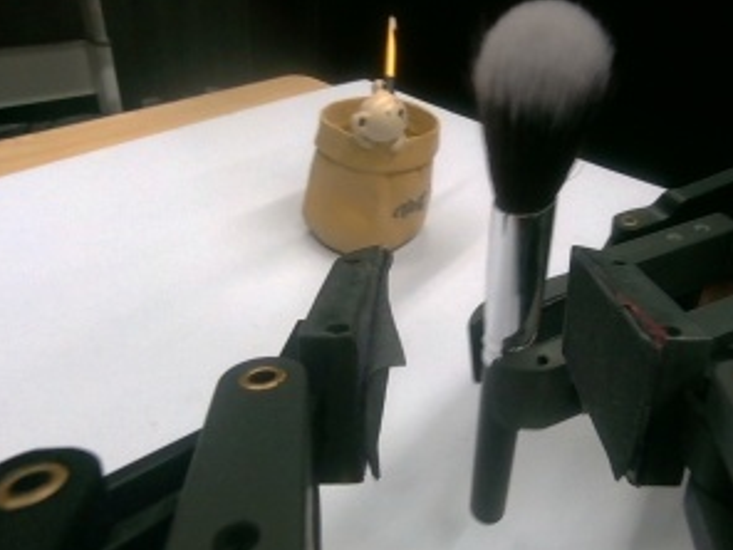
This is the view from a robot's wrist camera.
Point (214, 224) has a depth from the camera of 14.2 inches.
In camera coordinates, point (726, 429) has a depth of 2.3 inches.
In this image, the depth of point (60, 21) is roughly 59.4 inches.
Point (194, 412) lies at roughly 9.5 inches from the camera.
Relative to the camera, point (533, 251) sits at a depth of 3.9 inches.
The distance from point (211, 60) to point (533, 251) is 75.9 inches.
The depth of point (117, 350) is 10.5 inches.
